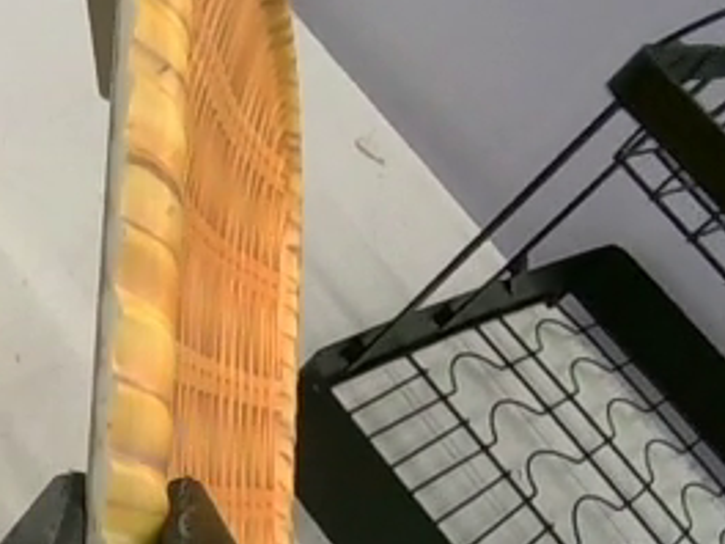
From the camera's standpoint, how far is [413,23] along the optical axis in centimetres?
84.9

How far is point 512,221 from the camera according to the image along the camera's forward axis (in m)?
0.839

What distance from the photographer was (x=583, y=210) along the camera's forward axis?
813mm

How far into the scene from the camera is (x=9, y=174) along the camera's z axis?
1.750 feet

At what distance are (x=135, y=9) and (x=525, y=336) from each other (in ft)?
2.013

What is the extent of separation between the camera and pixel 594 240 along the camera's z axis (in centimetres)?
81.4

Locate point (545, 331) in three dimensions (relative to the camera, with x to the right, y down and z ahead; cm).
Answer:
(11.9, 4.1, 74.9)

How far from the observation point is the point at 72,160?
573 mm

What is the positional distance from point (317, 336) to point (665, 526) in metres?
0.249

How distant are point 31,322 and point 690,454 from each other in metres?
0.479

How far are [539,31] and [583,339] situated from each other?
218 millimetres

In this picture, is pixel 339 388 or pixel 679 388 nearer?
pixel 339 388

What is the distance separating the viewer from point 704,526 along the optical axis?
2.321 ft

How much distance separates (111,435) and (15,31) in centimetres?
55.2

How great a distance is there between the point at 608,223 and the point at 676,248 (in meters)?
0.049

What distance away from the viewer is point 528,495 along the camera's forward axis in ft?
1.965

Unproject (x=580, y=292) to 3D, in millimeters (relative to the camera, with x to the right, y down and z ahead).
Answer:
(153, 17, 813)

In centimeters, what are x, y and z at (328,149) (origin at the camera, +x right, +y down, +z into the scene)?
(-2.6, -8.2, 75.3)

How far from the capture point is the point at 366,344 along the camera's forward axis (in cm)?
51.6
